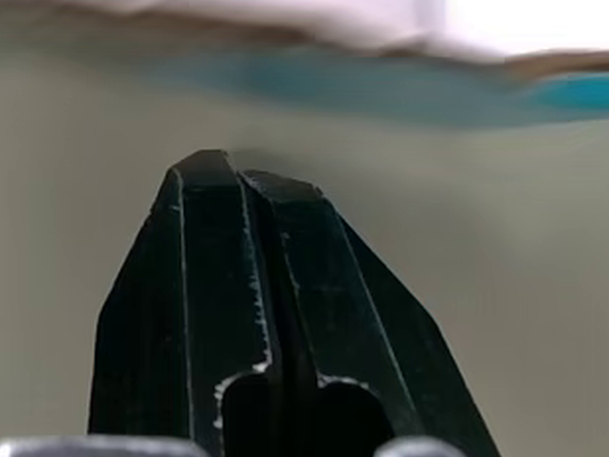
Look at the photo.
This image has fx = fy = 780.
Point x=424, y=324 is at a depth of 7.0 centimetres.
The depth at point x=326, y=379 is 6.3 centimetres.
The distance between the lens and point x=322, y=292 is 7.0 centimetres.
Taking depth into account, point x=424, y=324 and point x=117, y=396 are 2.7 centimetres apart.
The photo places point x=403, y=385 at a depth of 6.4 centimetres.
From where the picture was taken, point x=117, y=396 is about 6.1 centimetres away.
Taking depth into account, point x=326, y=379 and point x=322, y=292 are 0.9 centimetres apart.
